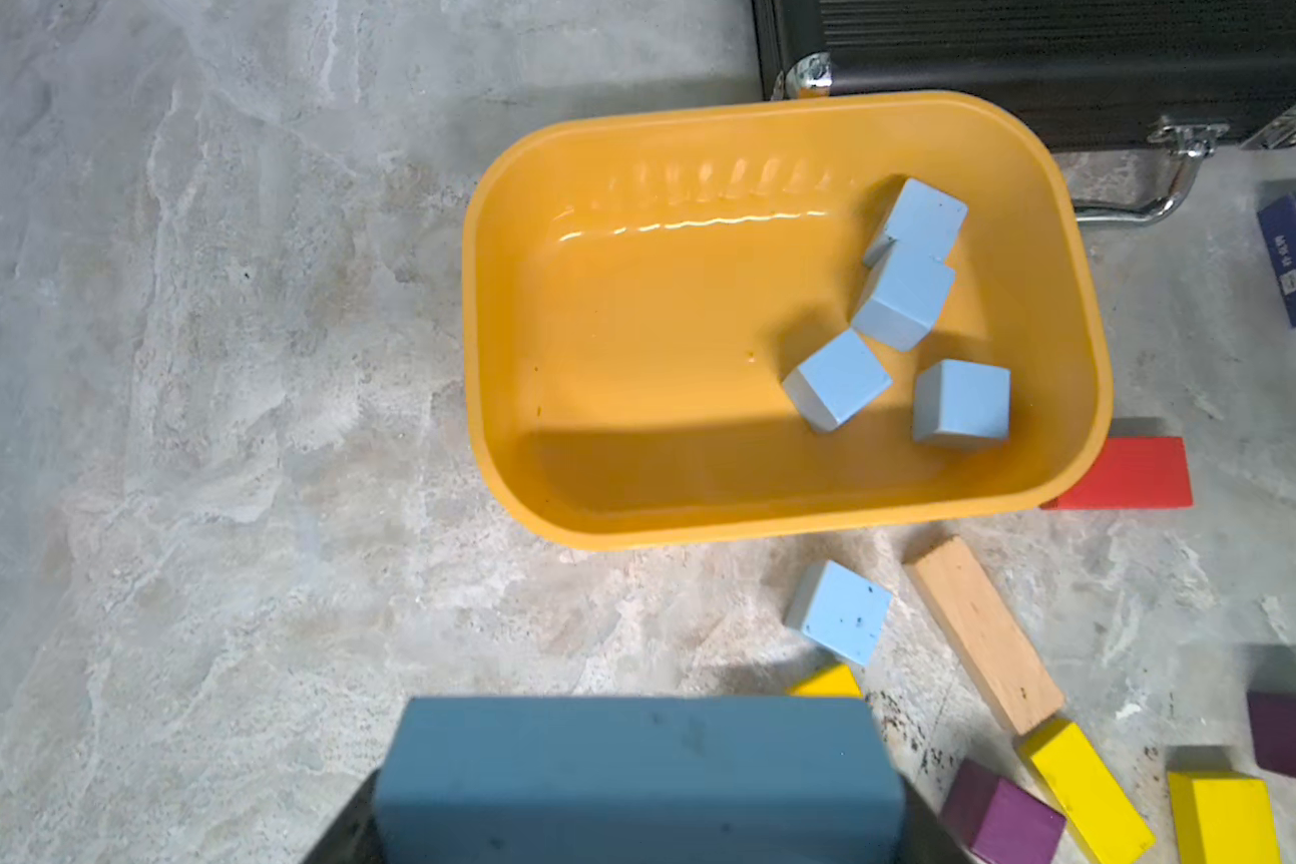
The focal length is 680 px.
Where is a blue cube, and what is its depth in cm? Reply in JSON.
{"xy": [837, 612], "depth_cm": 27.1}
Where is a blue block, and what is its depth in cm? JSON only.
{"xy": [583, 826], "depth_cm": 7.9}
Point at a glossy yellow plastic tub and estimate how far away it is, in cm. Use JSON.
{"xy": [664, 245], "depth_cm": 33.2}
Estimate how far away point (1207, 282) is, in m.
0.34
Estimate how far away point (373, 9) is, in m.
0.37
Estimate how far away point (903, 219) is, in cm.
30.5
